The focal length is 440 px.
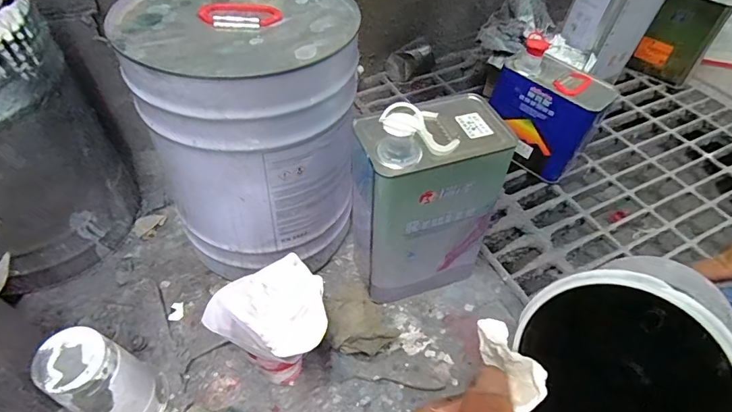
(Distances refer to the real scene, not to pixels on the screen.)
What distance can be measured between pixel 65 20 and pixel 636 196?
963 mm

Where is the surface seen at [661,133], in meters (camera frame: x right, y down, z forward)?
(0.618, -0.151, 0.919)

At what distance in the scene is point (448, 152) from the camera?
0.470 m

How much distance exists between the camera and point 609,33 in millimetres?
855

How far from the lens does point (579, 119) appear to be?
0.696m

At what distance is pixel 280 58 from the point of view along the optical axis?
17.19 inches

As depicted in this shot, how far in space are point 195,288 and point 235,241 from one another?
0.122 metres

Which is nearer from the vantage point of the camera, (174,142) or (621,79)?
(174,142)

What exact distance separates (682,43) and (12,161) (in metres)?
1.249

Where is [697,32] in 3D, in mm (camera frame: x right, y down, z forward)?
(726, -380, 968)

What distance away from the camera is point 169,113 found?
0.436 metres

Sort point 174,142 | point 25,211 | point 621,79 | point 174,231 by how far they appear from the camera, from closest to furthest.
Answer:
point 174,142, point 25,211, point 174,231, point 621,79

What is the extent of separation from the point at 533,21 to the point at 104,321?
35.53 inches

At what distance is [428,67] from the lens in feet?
3.267

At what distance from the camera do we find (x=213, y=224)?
55.3 centimetres

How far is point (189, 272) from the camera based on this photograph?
2.126 ft

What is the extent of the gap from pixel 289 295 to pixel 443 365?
0.735 feet

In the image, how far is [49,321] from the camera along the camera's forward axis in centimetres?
59.8

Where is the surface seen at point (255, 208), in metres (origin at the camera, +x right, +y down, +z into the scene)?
(-0.131, 0.003, 0.521)

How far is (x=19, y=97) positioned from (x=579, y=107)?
737 millimetres

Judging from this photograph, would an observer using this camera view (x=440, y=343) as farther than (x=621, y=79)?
No

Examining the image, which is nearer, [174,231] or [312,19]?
[312,19]

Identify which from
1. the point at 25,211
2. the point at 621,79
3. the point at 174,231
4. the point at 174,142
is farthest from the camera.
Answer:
the point at 621,79
